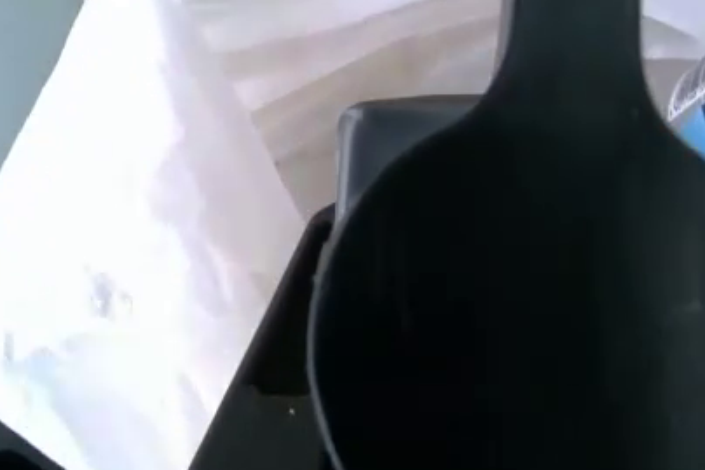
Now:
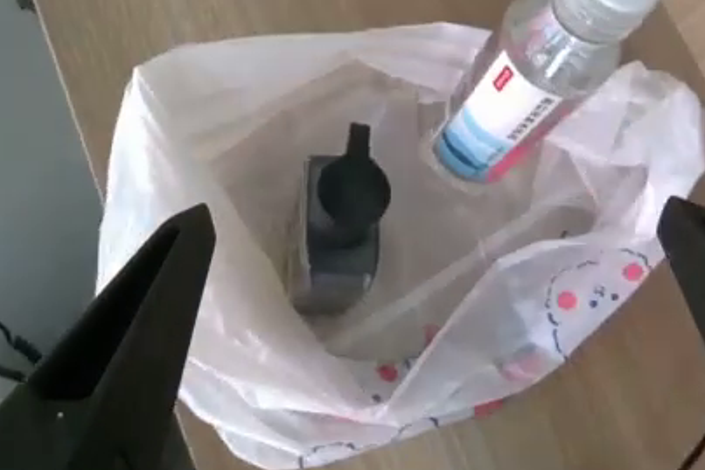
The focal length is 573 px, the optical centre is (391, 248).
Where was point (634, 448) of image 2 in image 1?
out of view
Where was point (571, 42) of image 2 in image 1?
out of view
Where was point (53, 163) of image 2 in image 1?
hidden
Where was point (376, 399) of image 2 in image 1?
out of view
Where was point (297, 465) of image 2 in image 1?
out of view
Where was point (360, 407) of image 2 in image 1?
out of view
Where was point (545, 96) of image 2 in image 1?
out of view
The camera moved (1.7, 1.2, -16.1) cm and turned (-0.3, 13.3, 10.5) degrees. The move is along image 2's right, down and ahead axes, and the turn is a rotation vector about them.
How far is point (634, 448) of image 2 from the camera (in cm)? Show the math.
Match in image 1: out of view, so can't triangulate
Depth ≈ 36.5 cm
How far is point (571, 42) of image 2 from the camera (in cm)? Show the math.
Match in image 1: out of view, so can't triangulate
Depth ≈ 25.6 cm
